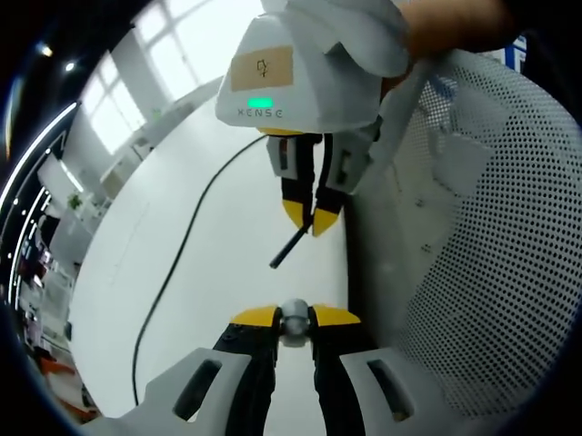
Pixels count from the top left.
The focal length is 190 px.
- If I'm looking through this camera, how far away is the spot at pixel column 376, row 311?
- about 7.1 in
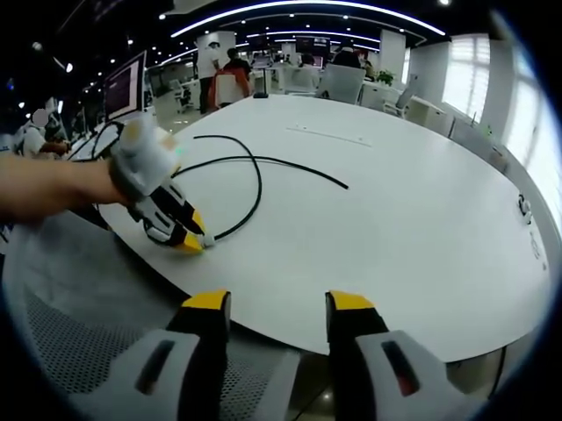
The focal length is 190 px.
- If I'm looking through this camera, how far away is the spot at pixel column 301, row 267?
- about 9.9 in
